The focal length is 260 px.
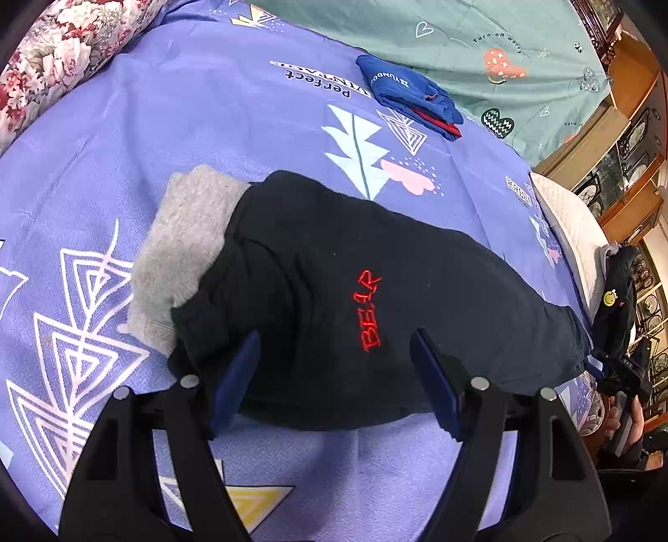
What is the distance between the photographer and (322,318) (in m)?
0.129

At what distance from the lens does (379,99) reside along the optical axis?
1.157 feet

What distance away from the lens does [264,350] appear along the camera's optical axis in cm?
11.0

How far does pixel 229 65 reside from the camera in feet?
0.818

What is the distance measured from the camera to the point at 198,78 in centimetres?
22.4

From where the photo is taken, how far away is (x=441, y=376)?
0.079m

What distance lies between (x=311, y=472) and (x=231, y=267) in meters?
0.110

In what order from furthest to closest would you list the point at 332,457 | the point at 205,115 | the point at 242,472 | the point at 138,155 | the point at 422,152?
the point at 422,152
the point at 205,115
the point at 138,155
the point at 332,457
the point at 242,472

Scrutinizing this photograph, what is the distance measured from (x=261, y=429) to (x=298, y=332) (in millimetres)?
55

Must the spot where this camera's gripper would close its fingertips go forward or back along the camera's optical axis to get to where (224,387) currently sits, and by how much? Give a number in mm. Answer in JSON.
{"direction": "back", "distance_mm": 61}

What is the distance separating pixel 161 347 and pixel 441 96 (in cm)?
59.0

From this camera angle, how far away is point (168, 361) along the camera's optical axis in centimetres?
9.6

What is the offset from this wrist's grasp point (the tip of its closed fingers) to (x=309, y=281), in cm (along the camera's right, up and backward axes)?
(-1.2, 2.7, -0.1)

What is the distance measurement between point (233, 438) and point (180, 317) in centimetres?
6.5

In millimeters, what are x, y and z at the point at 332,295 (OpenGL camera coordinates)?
(-1, -15, -137)

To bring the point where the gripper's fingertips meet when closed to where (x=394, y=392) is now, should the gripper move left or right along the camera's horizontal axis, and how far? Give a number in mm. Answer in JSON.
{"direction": "right", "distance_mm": 35}

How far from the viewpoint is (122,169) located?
14.3 centimetres

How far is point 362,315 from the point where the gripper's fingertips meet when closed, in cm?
2.1

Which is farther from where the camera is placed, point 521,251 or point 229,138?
point 521,251

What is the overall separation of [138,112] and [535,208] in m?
0.947

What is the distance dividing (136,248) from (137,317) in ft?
0.190

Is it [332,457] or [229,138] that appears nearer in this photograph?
[332,457]

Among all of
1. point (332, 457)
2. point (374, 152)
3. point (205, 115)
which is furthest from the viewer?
point (374, 152)

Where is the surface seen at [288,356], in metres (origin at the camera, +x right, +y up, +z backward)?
(-0.021, -0.043, -0.116)

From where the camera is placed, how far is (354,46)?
1.404 ft

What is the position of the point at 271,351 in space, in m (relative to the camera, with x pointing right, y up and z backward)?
(-0.029, -0.039, -0.112)

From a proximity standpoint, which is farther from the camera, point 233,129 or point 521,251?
point 521,251
